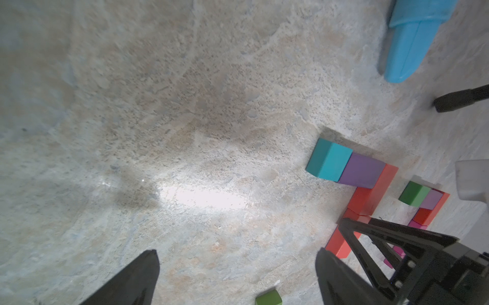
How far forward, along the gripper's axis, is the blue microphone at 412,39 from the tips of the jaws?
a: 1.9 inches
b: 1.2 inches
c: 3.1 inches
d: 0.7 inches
c
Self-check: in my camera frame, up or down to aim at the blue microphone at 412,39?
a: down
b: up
b
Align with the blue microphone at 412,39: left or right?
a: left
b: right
b
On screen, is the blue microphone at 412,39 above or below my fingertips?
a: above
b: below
a
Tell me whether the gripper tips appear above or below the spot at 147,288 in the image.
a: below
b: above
b
